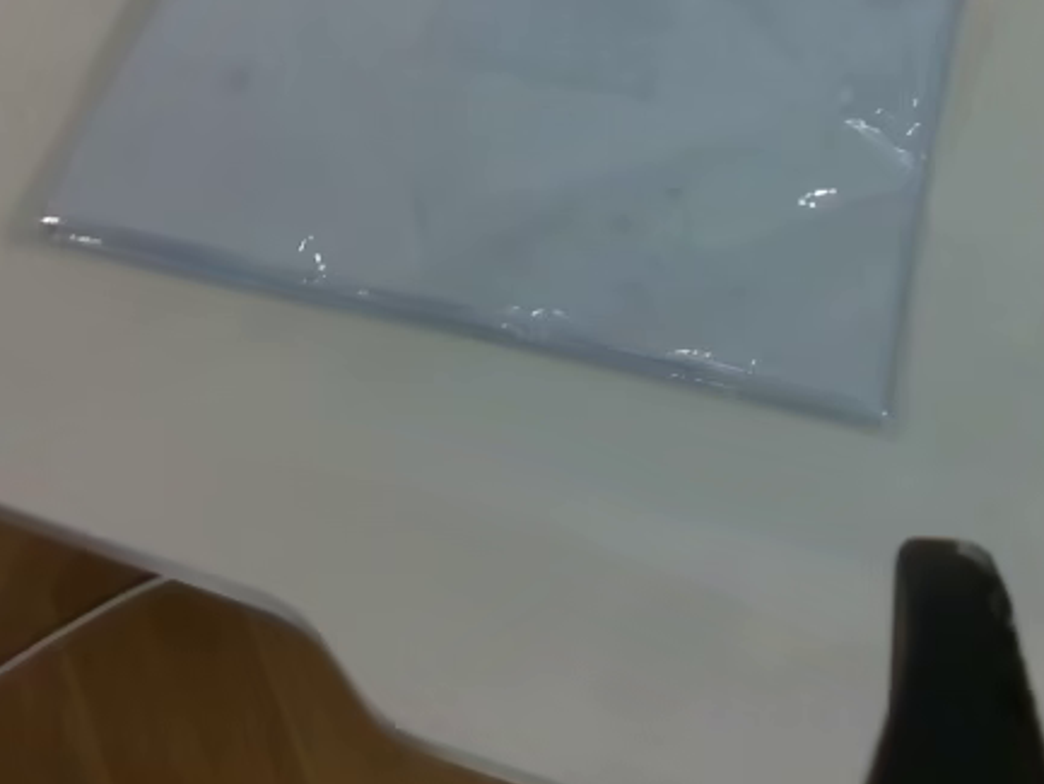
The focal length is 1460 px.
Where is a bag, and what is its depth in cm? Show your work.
Position in the image: (538, 109)
Opposite edges: (131, 2), (930, 161)
Span in pixels = √((930 - 131)² + (161 - 2)²) = 815 px
Actual span ≈ 31.3 cm
Distance from the camera = focal length × actual span / span in pixels = 1460 × 31.3 / 815 = 56.1 cm
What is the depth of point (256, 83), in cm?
55.3
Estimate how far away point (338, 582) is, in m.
0.461
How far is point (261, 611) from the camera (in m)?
0.457
